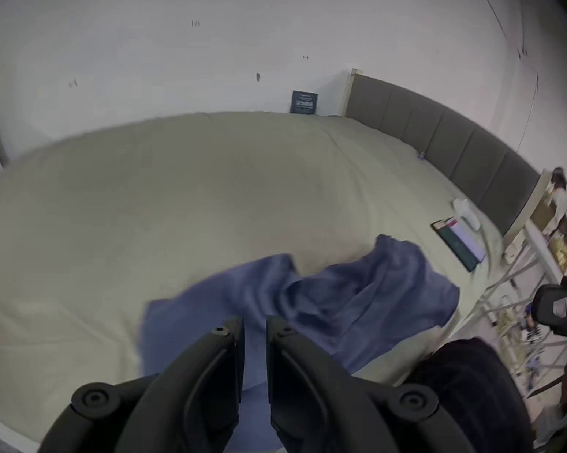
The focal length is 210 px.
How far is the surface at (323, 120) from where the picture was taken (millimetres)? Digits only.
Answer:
1044
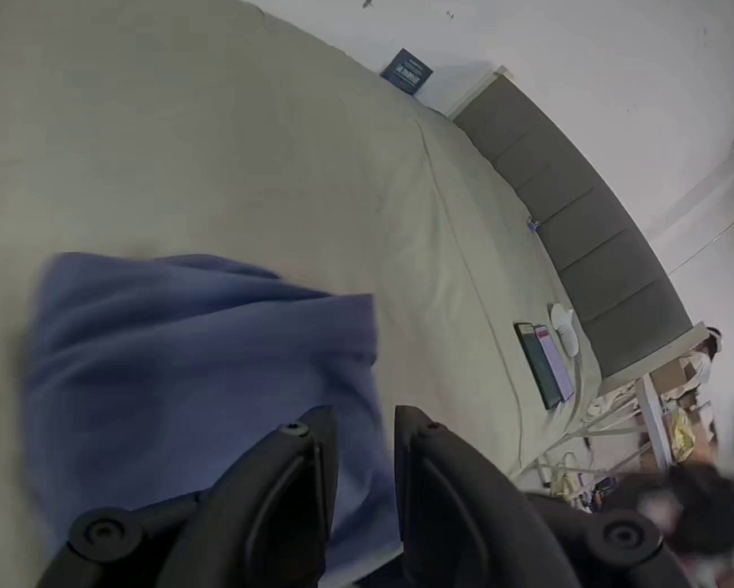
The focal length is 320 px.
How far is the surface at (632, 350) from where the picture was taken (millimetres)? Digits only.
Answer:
638
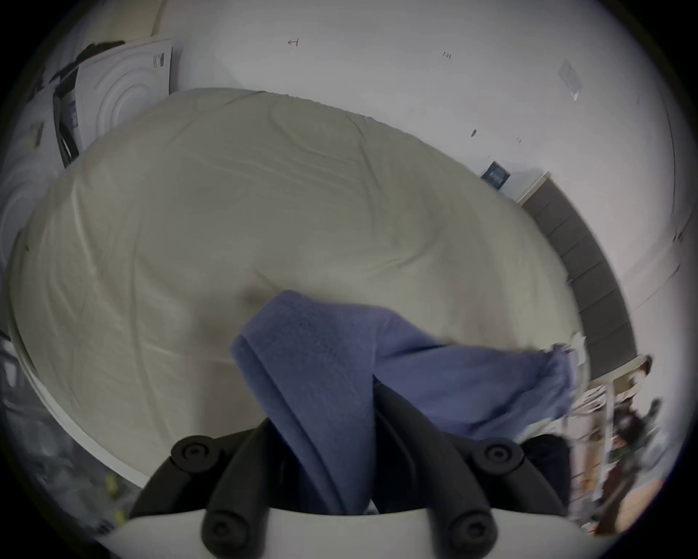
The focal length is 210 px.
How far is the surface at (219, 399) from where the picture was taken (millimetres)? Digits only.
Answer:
132
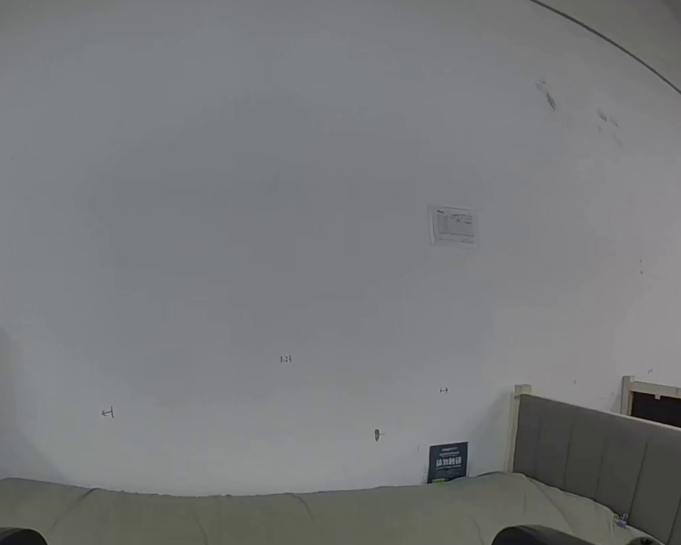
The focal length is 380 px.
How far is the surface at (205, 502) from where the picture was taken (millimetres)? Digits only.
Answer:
994
